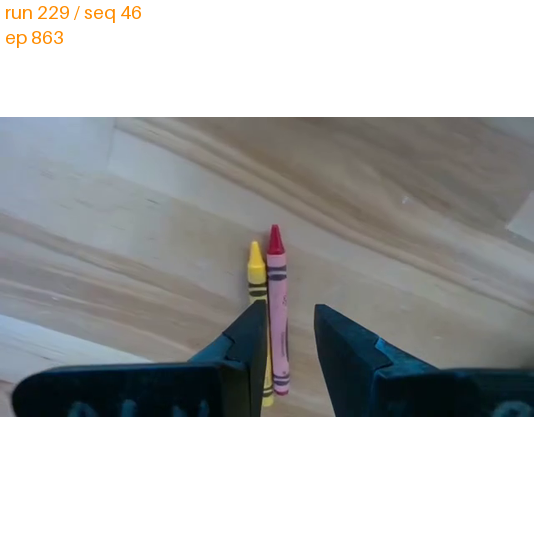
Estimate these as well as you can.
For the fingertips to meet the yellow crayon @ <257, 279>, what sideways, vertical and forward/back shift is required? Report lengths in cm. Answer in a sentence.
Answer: Move the gripper 1.7 cm left, 0.8 cm up and 1.6 cm forward.
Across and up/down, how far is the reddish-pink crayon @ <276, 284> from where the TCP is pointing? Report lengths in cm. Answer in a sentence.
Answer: It needs 0.8 cm left and 0.6 cm up.
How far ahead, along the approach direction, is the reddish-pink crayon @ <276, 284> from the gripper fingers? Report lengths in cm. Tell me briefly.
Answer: Approximately 1.6 cm.
